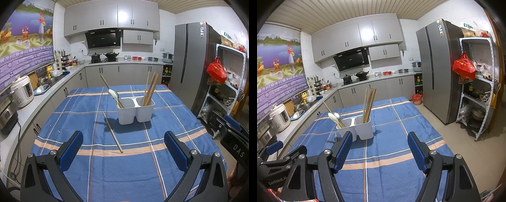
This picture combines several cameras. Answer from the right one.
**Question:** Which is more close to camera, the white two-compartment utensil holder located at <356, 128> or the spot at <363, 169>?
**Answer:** The spot at <363, 169>.

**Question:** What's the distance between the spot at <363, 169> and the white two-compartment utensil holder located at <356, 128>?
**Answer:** 0.167 m.

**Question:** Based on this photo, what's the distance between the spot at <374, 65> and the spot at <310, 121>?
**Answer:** 2.222 m.

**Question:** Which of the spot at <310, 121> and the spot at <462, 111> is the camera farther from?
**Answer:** The spot at <462, 111>.

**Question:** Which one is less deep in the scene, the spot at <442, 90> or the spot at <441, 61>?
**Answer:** The spot at <441, 61>.

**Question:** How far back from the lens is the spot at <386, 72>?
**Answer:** 2.521 m.

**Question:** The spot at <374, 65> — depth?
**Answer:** 2.550 m.

